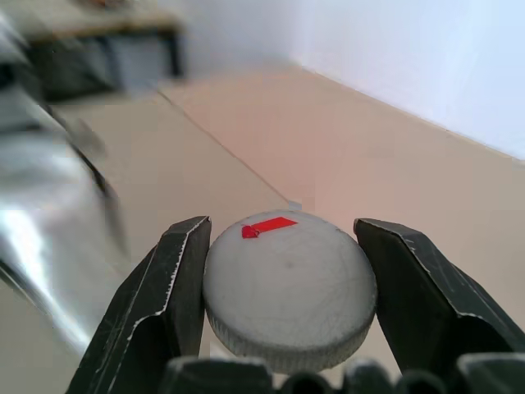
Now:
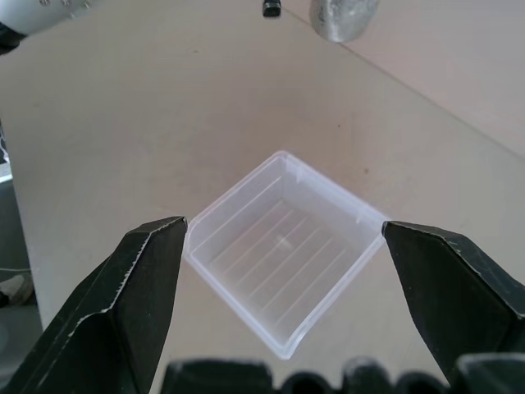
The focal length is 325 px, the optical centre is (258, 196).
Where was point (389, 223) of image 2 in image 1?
on the gripper
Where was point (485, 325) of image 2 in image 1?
on the gripper
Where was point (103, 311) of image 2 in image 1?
on the gripper
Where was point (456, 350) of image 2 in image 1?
on the gripper
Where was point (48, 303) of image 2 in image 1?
out of view
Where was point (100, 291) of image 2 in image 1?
on the gripper
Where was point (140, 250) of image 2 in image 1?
on the gripper
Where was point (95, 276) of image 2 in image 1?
on the gripper
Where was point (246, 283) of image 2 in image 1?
out of view
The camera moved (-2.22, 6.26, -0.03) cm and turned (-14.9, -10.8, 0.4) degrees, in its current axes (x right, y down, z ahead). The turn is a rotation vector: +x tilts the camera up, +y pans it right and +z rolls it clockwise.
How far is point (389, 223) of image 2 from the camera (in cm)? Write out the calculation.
Same point in image 1: it moves with the camera, so can't triangulate
Estimated depth ≈ 10.0 cm
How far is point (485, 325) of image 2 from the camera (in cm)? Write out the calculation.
Same point in image 1: it moves with the camera, so can't triangulate
Estimated depth ≈ 6.3 cm
